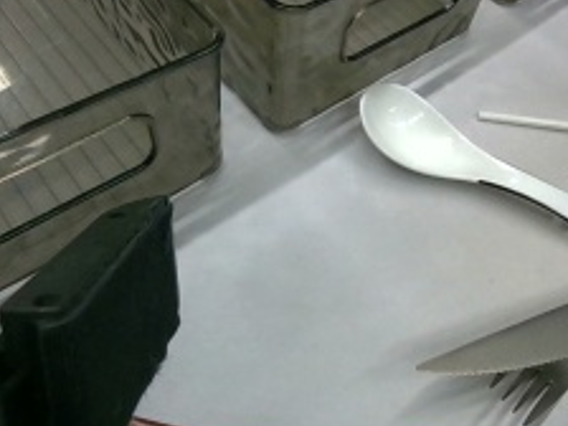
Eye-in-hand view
Input: Along the viewing direction, how far away is the spot at (531,257)?
Output: Its depth is about 24.3 cm.
Input: How far is the spot at (432,338) to the spot at (39,176)?
Output: About 18.1 cm.
Input: I need to know if the spot at (353,120) is closer than 10 cm to the camera. Answer yes or no.
Output: No.
